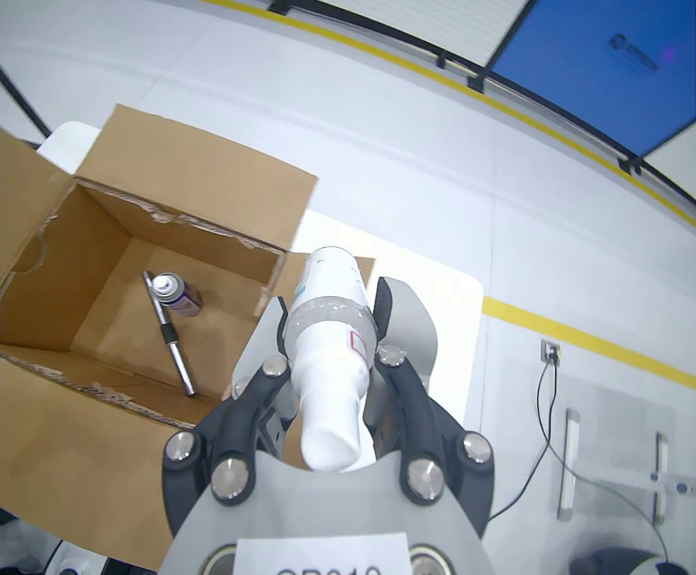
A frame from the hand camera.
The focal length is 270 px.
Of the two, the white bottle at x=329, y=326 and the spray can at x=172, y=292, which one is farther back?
spray can

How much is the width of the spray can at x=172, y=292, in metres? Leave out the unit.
0.042

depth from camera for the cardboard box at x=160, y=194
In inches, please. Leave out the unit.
13.0

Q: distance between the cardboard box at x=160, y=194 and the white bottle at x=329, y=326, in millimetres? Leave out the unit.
354

